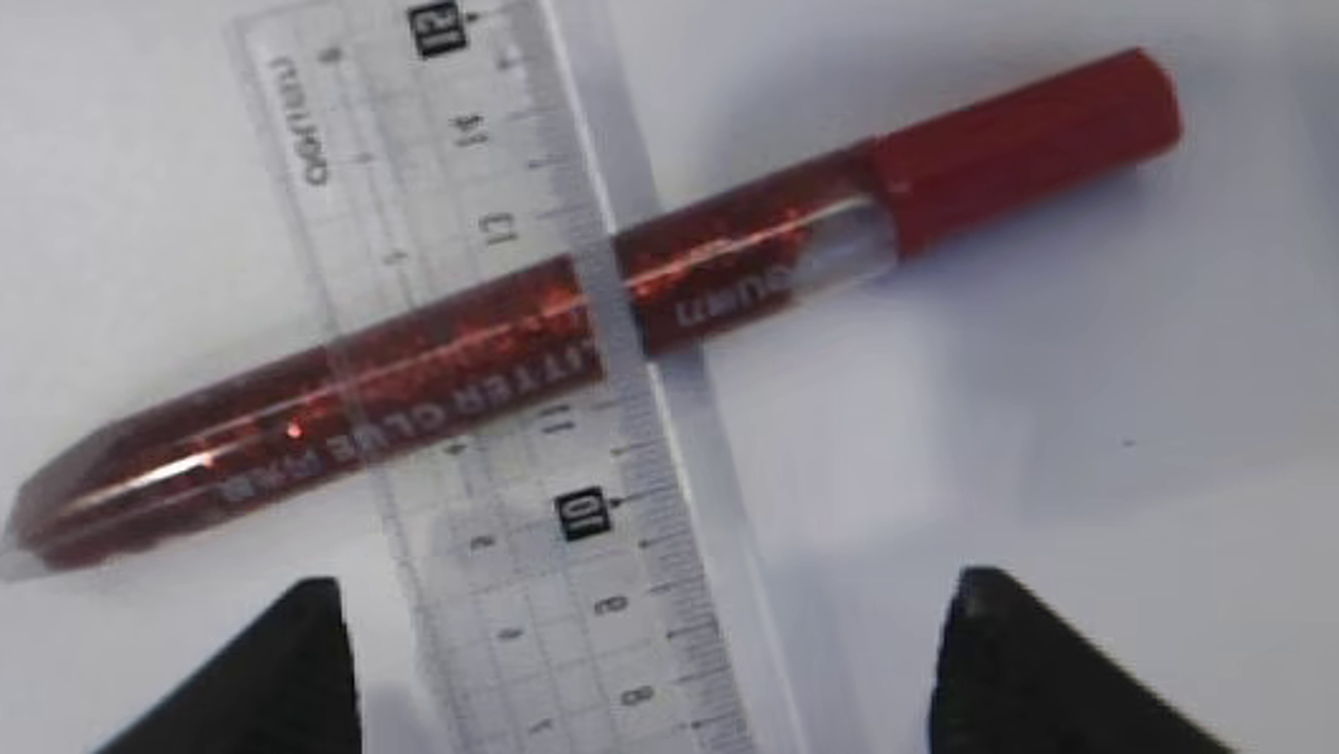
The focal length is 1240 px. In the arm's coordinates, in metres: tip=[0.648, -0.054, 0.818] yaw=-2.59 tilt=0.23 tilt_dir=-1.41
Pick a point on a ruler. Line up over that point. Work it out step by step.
Ruler: pixel (575, 519)
Going straight down, the gripper lands at: (634, 568)
Gap right in the picture ≈ -0.006 m
Gap up in the picture ≈ 0.005 m
Picture right, in the arm's axes = (cos(yaw), sin(yaw)) = (cos(-2.59), sin(-2.59)) = (-0.852, -0.524)
Picture up, in the arm's axes = (-sin(yaw), cos(yaw)) = (0.524, -0.852)
Move = gap right * picture right + gap up * picture up = -0.006 * (-0.852, -0.524) + 0.005 * (0.524, -0.852) = (0.008, -0.001) m
Goal = tip + move = (0.648, -0.054) + (0.008, -0.001) = (0.656, -0.055) m
Length of the move = sqrt(0.008^2 + (-0.001)^2) = 0.008 m
Lined up already (within 0.02 m)? 0.008 < 0.02, so yes
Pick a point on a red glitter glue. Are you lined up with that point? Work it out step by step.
Red glitter glue: pixel (725, 259)
Going straight down, the gripper lands at: (634, 568)
Gap right in the picture ≈ 0.010 m
Gap up in the picture ≈ 0.032 m
Picture right, in the arm's axes = (cos(yaw), sin(yaw)) = (cos(-2.59), sin(-2.59)) = (-0.852, -0.524)
Picture up, in the arm's axes = (-sin(yaw), cos(yaw)) = (0.524, -0.852)
Move = gap right * picture right + gap up * picture up = 0.010 * (-0.852, -0.524) + 0.032 * (0.524, -0.852) = (0.008, -0.033) m
Goal = tip + move = (0.648, -0.054) + (0.008, -0.033) = (0.656, -0.087) m
Length of the move = sqrt(0.008^2 + (-0.033)^2) = 0.034 m
Lined up (within 0.02 m)? 0.034 >= 0.02, so no
